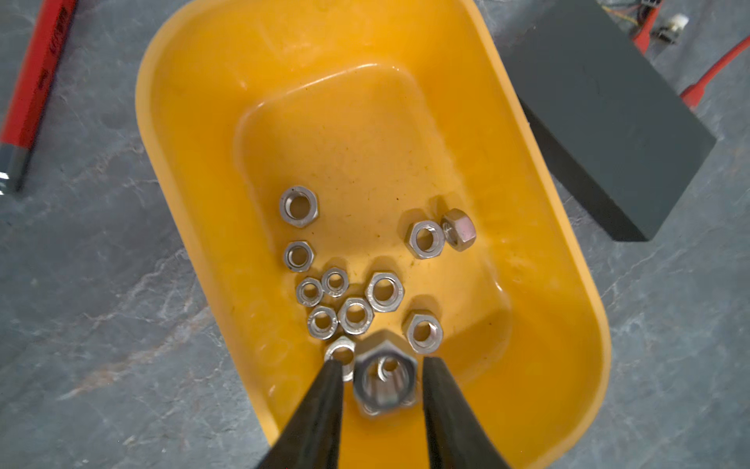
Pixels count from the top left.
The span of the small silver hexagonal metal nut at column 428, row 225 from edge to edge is 0.026 m.
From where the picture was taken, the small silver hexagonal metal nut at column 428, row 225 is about 0.179 m away.
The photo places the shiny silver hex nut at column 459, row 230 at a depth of 0.173 m.
